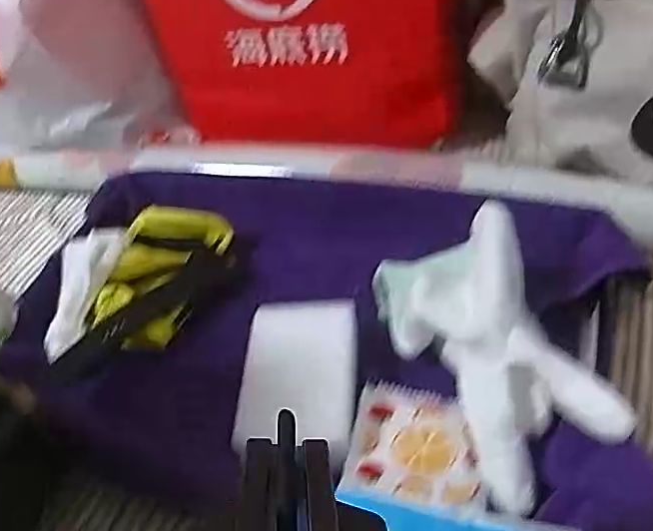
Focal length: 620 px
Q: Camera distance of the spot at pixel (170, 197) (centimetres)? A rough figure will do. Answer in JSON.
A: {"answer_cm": 42}
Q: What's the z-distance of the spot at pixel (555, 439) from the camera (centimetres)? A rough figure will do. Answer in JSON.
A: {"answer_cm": 24}
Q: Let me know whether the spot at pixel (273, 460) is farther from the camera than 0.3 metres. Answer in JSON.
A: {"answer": false}
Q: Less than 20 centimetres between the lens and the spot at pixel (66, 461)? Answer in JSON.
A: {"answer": false}
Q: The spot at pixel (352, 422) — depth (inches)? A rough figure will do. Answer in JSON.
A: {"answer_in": 10}
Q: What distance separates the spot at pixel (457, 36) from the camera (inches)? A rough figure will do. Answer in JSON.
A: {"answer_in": 17}
